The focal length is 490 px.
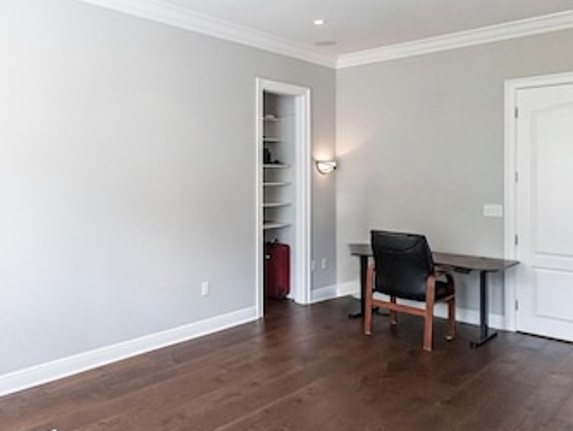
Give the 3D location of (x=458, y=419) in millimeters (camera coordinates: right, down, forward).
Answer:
(966, 1185, 3187)

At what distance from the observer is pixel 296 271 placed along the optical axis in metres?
5.66

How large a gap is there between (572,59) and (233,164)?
3.01 m

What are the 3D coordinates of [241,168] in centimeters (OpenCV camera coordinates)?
(-45, -46, 465)

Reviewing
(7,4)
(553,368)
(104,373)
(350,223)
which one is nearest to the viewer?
(7,4)

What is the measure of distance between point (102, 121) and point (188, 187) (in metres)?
0.99

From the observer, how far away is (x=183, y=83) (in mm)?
3996

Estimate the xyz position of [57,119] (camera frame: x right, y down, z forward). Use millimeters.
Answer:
(-1588, -663, 3122)

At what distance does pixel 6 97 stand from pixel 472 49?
4.25 metres

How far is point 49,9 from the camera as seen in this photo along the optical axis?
9.92 ft

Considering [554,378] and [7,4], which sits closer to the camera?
[7,4]

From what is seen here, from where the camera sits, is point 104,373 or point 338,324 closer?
point 104,373

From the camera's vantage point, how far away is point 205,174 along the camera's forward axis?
14.0ft

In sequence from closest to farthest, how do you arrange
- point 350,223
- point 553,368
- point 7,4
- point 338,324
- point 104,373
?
point 7,4
point 104,373
point 553,368
point 338,324
point 350,223

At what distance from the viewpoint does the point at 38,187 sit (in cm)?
305

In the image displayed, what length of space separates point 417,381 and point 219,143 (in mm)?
2439

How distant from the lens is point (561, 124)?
470 centimetres

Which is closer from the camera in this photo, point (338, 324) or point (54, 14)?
point (54, 14)

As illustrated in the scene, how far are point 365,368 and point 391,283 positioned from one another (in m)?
0.97

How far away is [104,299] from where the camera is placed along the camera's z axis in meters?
3.51

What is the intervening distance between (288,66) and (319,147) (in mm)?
1009

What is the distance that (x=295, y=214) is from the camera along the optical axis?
18.3ft

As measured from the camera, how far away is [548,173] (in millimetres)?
4786
